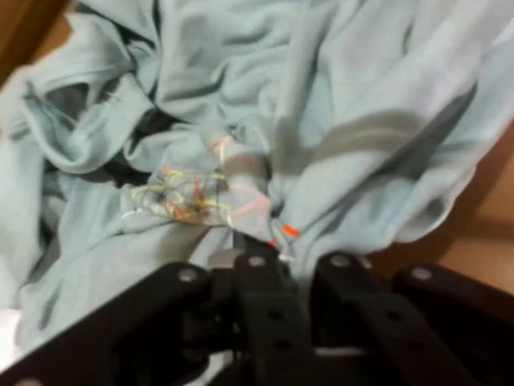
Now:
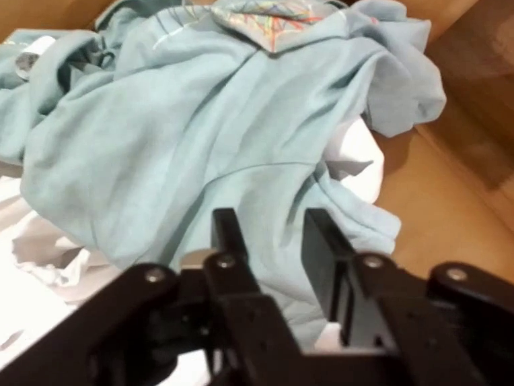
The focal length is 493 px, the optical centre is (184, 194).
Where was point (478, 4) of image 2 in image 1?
out of view
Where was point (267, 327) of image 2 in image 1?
on the gripper
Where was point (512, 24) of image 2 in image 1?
out of view
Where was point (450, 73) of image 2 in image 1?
out of view
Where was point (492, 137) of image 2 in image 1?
out of view
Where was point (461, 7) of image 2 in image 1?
out of view
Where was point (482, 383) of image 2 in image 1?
on the gripper
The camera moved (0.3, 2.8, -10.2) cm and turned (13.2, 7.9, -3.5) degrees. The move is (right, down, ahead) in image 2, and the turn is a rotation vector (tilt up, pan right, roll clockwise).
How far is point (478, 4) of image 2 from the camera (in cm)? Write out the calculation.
Same point in image 1: out of view, so can't triangulate
Estimated depth ~ 82.5 cm
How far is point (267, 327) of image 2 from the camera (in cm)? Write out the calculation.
Same point in image 1: it moves with the camera, so can't triangulate
Estimated depth ~ 9.4 cm
